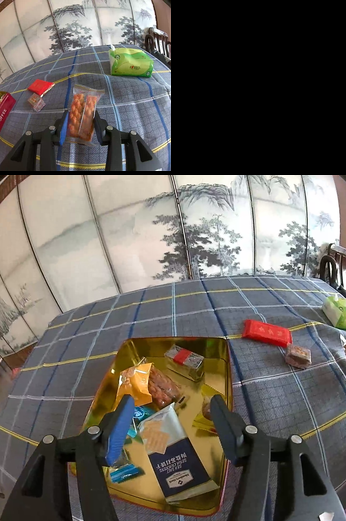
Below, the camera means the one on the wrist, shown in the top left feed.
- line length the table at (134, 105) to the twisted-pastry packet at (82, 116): 0.120 metres
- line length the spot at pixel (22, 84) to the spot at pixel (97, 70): 0.365 metres
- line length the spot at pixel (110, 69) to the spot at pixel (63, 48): 0.839 metres
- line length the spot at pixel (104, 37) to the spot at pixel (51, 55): 0.740 metres
